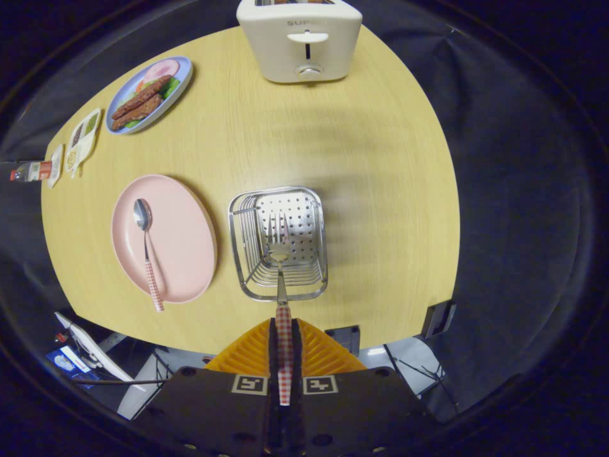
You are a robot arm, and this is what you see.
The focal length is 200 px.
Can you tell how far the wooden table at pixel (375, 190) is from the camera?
24.9 centimeters
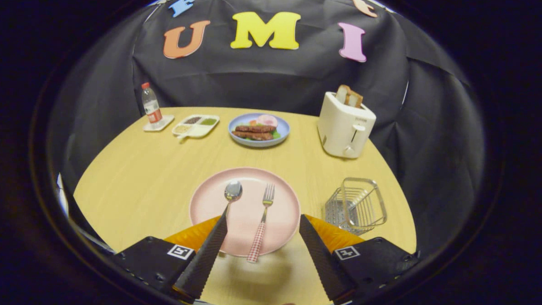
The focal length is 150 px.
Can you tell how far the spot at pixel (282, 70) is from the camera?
61.8 centimeters
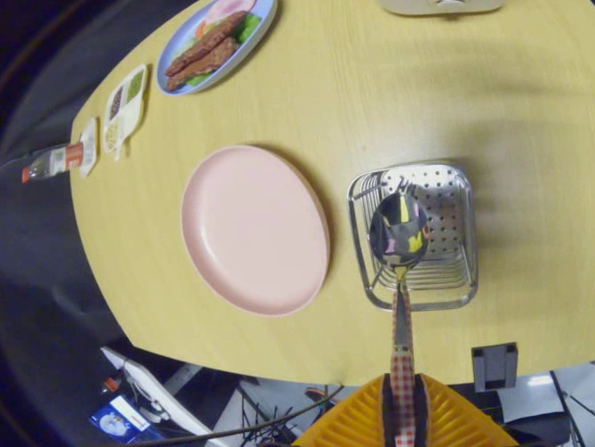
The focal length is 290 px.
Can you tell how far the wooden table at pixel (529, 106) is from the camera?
17.5 centimeters
